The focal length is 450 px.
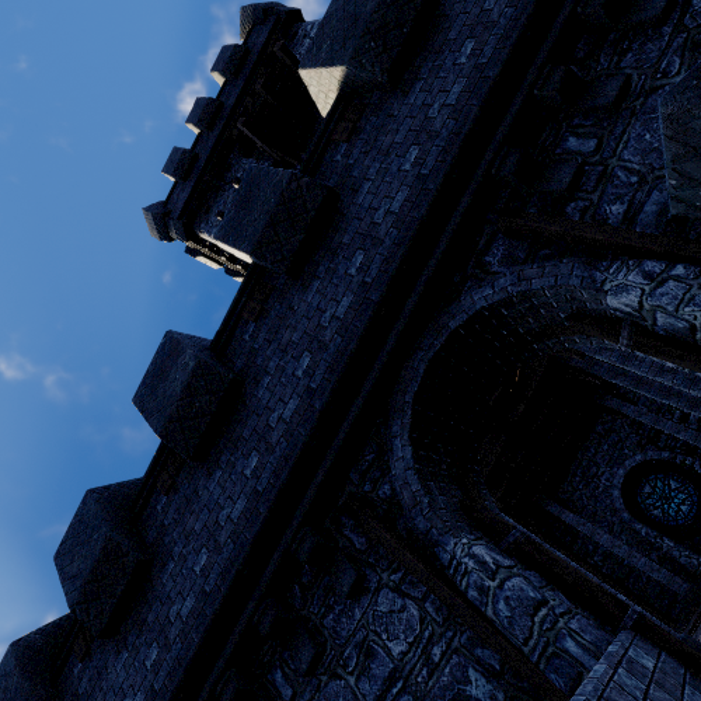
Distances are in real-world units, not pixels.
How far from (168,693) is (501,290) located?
638cm

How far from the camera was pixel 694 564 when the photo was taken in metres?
17.0

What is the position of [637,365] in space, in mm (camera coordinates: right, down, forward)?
(6160, 313, 10016)

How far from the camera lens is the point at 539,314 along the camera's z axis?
5.46m

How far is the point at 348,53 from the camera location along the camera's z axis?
6350 mm

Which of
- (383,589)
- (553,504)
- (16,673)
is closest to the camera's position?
(383,589)

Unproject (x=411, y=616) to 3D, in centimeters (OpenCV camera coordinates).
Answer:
(61, 273, 467)

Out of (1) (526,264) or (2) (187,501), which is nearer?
(1) (526,264)

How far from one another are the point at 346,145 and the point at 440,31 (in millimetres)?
1879

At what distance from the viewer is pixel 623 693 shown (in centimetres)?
289

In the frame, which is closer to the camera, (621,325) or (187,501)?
(621,325)

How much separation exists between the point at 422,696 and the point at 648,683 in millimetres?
2068

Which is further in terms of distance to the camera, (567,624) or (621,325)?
(621,325)

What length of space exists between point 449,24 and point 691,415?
18.7 m

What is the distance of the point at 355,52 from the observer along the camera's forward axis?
20.7 feet

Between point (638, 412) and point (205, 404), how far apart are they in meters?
16.7

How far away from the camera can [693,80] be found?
2690 mm

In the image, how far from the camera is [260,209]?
657 centimetres

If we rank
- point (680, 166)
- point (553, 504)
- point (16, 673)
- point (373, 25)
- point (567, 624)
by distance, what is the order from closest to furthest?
point (680, 166) → point (567, 624) → point (373, 25) → point (16, 673) → point (553, 504)

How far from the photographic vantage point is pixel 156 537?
21.9 ft

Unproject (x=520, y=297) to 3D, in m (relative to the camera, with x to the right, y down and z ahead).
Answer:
(1.85, -0.58, 5.01)

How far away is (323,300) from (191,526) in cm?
371

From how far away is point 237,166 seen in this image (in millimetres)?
18338
